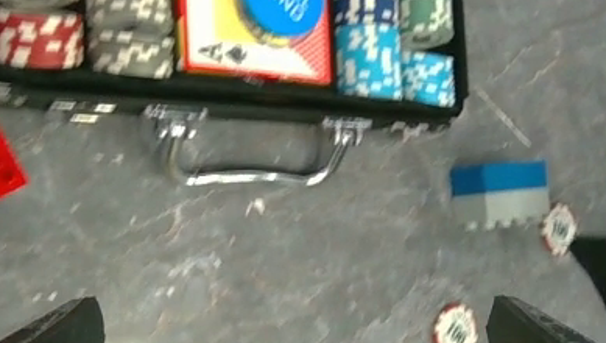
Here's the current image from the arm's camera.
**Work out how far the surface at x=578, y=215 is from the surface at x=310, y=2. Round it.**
roughly 30 cm

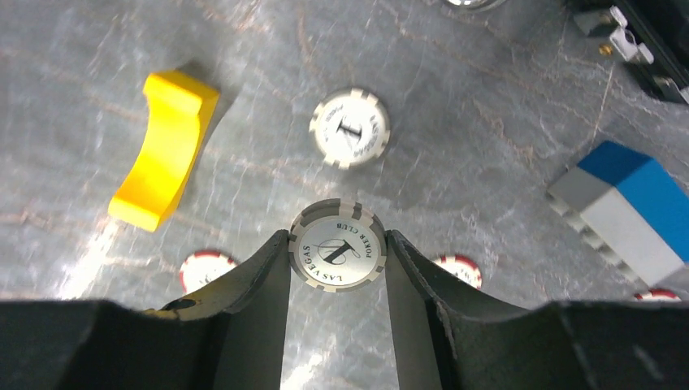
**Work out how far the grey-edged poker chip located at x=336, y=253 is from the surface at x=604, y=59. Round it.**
roughly 16 cm

